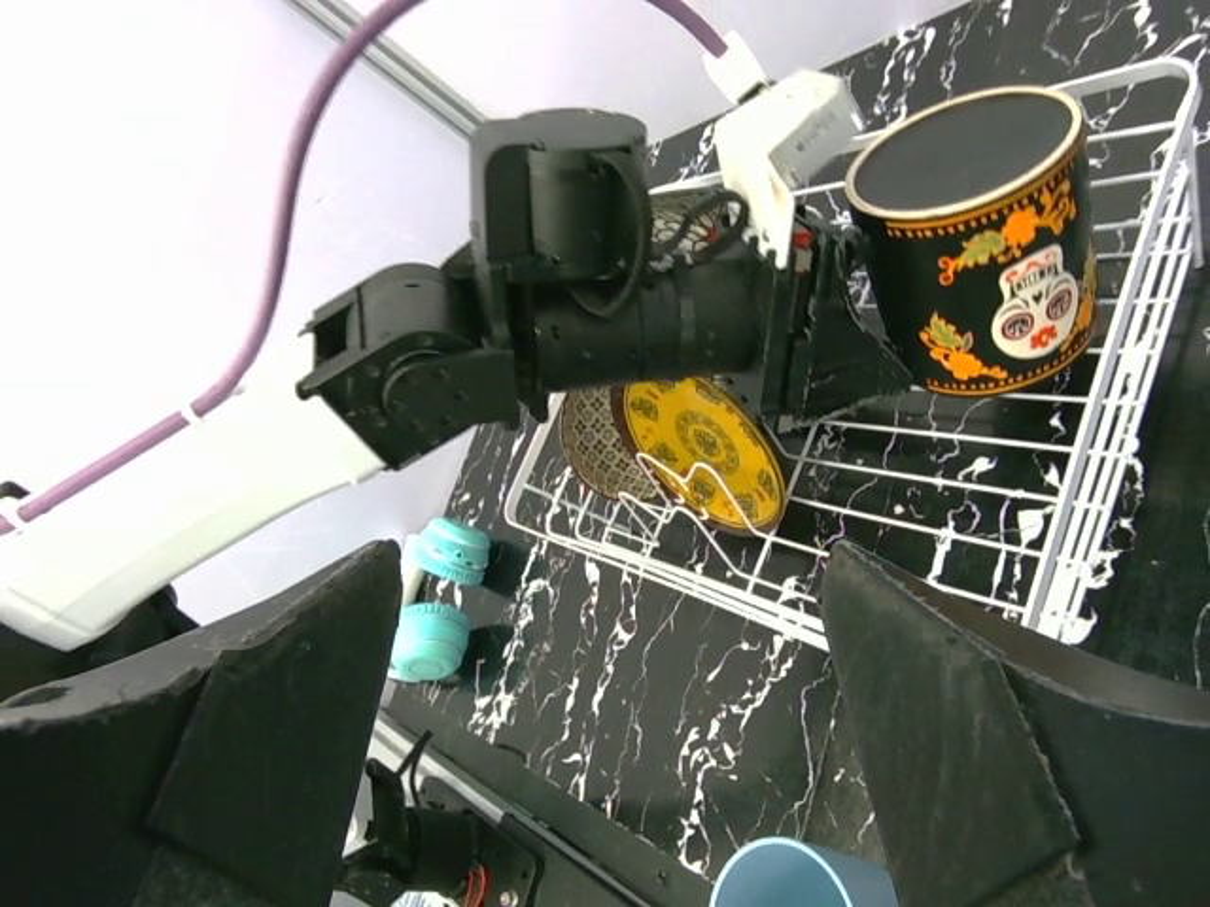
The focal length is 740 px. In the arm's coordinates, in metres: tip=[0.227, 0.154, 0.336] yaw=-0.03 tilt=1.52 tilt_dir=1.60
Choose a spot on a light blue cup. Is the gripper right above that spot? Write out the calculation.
Light blue cup: at (776, 870)
Going straight down, the gripper lands at: (1125, 795)
Offset right in the picture ≈ -0.137 m
Offset up in the picture ≈ -0.024 m
Picture right, in the arm's axes = (cos(yaw), sin(yaw)) = (cos(-0.03), sin(-0.03)) = (1.000, -0.030)
Picture up, in the arm's axes = (-sin(yaw), cos(yaw)) = (0.030, 1.000)
Move = offset right × picture right + offset up × picture up = -0.137 × (1.000, -0.030) + (-0.024) × (0.030, 1.000) = (-0.138, -0.020) m
Goal = tip + move = (0.227, 0.154) + (-0.138, -0.020) = (0.089, 0.134) m
Distance to move = √((-0.138)² + (-0.020)²) = 0.139 m
Lined up (within 0.02 m)? 0.139 ≥ 0.02, so no
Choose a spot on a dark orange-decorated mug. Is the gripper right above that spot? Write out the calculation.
Dark orange-decorated mug: at (968, 199)
Going straight down, the gripper lands at: (1125, 795)
Offset right in the picture ≈ 0.067 m (measured parallel to the ground, though from here the point appears left of the landing spot)
Offset up in the picture ≈ 0.195 m
Picture right, in the arm's axes = (cos(yaw), sin(yaw)) = (cos(-0.03), sin(-0.03)) = (1.000, -0.030)
Picture up, in the arm's axes = (-sin(yaw), cos(yaw)) = (0.030, 1.000)
Move = offset right × picture right + offset up × picture up = 0.067 × (1.000, -0.030) + 0.195 × (0.030, 1.000) = (0.073, 0.193) m
Goal = tip + move = (0.227, 0.154) + (0.073, 0.193) = (0.300, 0.347) m
Distance to move = √(0.073² + 0.193²) = 0.206 m
Lined up (within 0.02 m)? 0.206 ≥ 0.02, so no
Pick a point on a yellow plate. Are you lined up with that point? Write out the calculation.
Yellow plate: at (683, 424)
Going straight down, the gripper lands at: (1125, 795)
Offset right in the picture ≈ -0.164 m
Offset up in the picture ≈ 0.258 m
Picture right, in the arm's axes = (cos(yaw), sin(yaw)) = (cos(-0.03), sin(-0.03)) = (1.000, -0.030)
Picture up, in the arm's axes = (-sin(yaw), cos(yaw)) = (0.030, 1.000)
Move = offset right × picture right + offset up × picture up = -0.164 × (1.000, -0.030) + 0.258 × (0.030, 1.000) = (-0.156, 0.263) m
Goal = tip + move = (0.227, 0.154) + (-0.156, 0.263) = (0.071, 0.417) m
Distance to move = √((-0.156)² + 0.263²) = 0.306 m
Lined up (within 0.02 m)? 0.306 ≥ 0.02, so no
